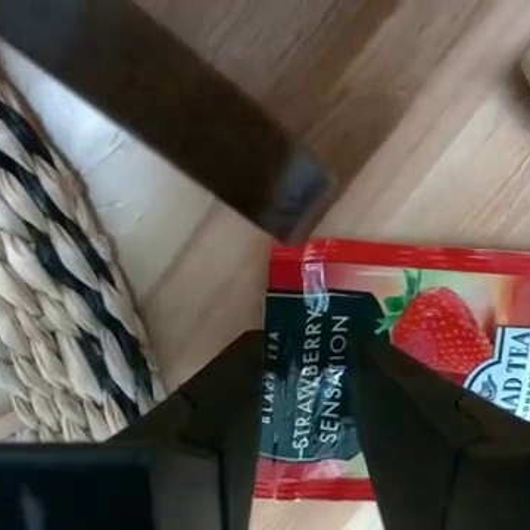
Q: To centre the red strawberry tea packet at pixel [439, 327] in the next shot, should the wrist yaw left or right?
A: right
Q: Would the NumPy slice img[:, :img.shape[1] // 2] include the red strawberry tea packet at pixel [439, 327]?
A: no
